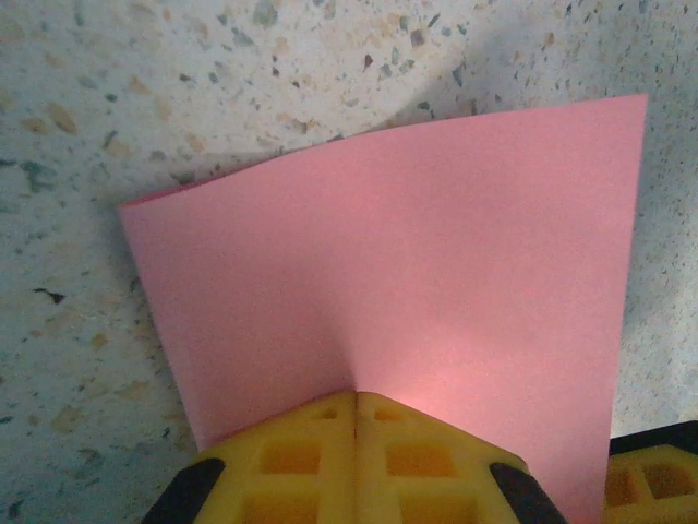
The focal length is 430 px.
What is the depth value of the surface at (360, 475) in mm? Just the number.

61

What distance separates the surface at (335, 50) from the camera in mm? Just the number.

67

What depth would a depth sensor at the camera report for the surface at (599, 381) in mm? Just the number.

115

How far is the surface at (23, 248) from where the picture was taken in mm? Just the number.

51

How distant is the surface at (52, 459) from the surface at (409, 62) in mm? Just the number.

85

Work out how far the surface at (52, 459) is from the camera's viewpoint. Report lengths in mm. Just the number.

61

